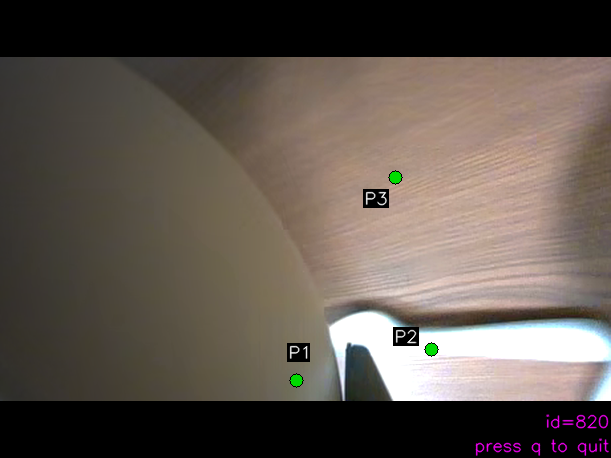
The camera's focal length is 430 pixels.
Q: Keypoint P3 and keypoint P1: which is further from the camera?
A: keypoint P3
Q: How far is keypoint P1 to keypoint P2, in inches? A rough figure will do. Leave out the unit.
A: 8
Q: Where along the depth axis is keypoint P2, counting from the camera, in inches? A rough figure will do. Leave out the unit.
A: 10
